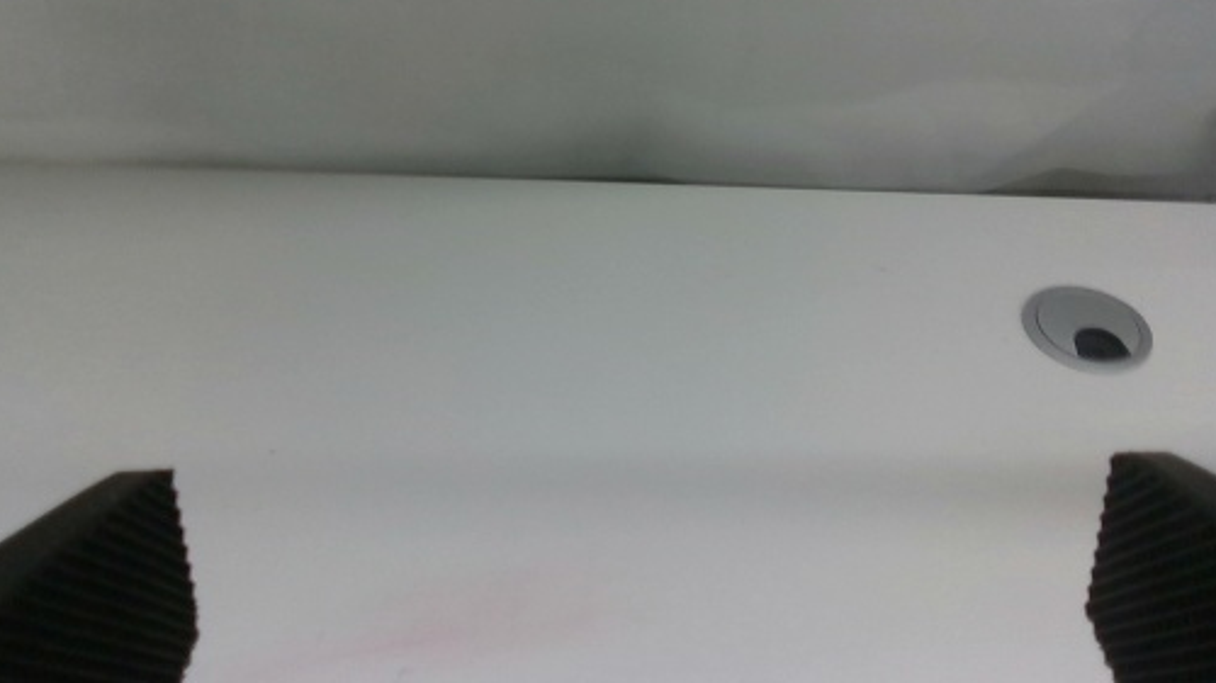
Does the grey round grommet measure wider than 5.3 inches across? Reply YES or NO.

NO

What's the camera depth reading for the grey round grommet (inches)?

20.0

